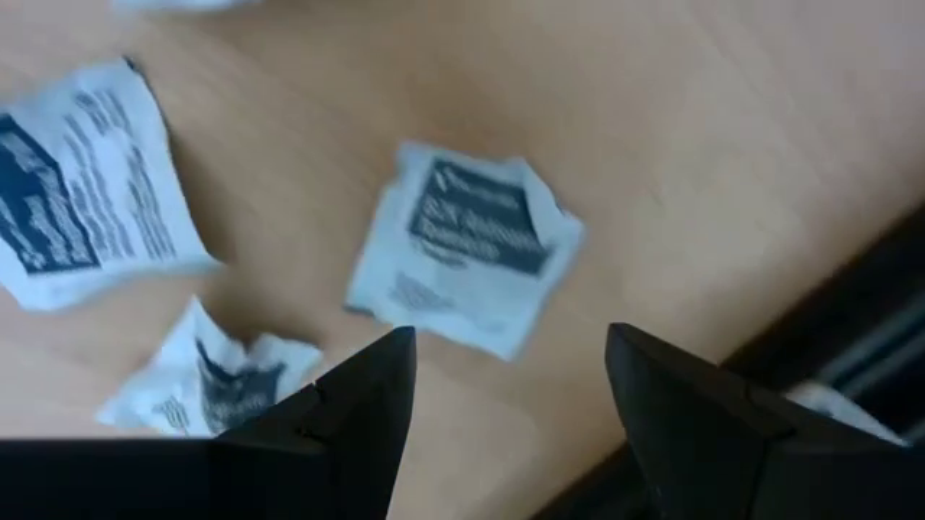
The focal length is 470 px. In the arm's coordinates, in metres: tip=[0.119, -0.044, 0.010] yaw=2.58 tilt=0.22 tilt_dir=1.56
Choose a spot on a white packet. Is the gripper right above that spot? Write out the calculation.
White packet: at (473, 240)
Going straight down, the gripper lands at: (497, 300)
Gap right in the picture ≈ -0.007 m
Gap up in the picture ≈ 0.018 m
Picture right, in the arm's axes = (cos(yaw), sin(yaw)) = (cos(2.58), sin(2.58)) = (-0.846, 0.533)
Picture up, in the arm's axes = (-sin(yaw), cos(yaw)) = (-0.533, -0.846)
Move = gap right · picture right + gap up · picture up = -0.007 · (-0.846, 0.533) + 0.018 · (-0.533, -0.846) = (-0.004, -0.019) m
Goal = tip + move = (0.119, -0.044) + (-0.004, -0.019) = (0.115, -0.063) m
Length of the move = √((-0.004)² + (-0.019)²) = 0.019 m
Lined up (within 0.02 m)? 0.019 < 0.02, so yes
